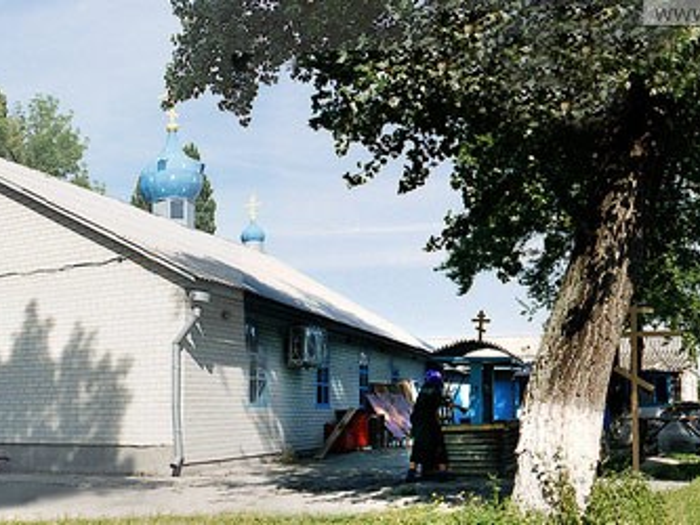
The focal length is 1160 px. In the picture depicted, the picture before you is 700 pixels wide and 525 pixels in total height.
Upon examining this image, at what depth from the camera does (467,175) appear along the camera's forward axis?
13991mm

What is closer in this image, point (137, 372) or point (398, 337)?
point (137, 372)

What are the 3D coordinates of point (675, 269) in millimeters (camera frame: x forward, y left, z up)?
(22357, -6243, -141)

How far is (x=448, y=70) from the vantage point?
36.5ft

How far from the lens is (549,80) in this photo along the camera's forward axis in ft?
36.0

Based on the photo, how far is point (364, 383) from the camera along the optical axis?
28.6 m

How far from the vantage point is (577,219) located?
38.9 ft

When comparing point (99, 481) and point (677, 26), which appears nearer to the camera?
point (677, 26)

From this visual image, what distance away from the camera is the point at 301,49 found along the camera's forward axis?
48.3 ft

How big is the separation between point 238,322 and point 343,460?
377 centimetres

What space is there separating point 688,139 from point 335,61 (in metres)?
3.85

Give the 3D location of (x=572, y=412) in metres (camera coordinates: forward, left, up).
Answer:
(10.92, -2.09, -1.41)

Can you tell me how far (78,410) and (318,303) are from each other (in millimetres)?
9574

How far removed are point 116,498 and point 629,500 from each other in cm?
785

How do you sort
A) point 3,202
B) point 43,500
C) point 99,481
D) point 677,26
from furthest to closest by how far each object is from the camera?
point 3,202 → point 99,481 → point 43,500 → point 677,26

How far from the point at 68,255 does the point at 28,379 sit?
2235 millimetres

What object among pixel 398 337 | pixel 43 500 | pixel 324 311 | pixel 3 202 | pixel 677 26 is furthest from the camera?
pixel 398 337

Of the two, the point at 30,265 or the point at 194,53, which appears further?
the point at 30,265

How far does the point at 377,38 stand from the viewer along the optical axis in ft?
40.7

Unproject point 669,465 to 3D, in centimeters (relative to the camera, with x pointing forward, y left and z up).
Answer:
(1851, -507, -322)

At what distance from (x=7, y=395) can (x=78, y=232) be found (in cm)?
313

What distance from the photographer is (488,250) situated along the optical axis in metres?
19.6

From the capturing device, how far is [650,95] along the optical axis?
10337 mm
